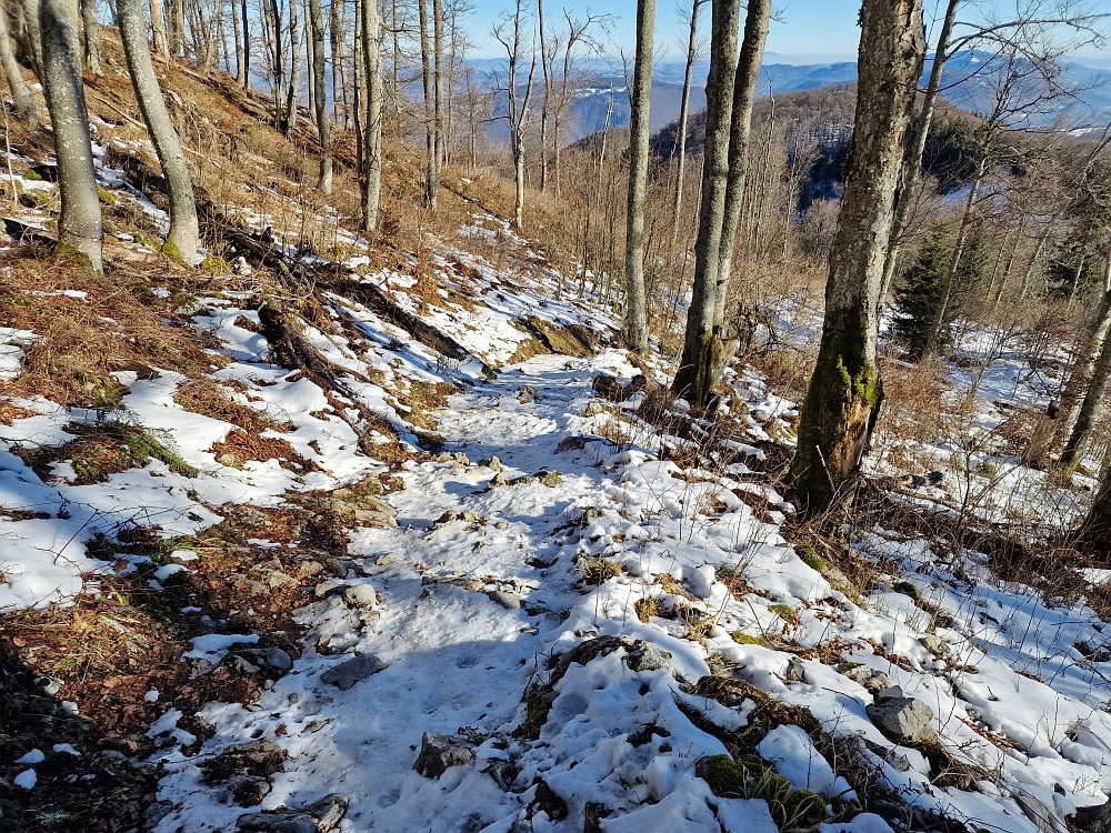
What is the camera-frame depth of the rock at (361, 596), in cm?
367.4
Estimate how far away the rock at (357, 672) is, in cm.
305.3
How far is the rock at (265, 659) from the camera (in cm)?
305.7
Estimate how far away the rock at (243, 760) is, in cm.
245.5
